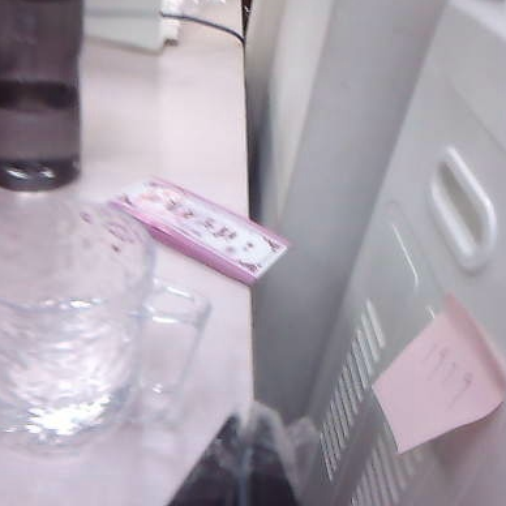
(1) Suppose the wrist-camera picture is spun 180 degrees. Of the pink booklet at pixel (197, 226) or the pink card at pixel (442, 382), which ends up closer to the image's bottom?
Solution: the pink booklet
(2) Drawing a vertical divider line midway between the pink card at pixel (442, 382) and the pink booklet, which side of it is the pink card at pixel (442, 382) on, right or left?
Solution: right
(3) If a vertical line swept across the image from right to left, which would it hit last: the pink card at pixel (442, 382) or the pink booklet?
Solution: the pink booklet
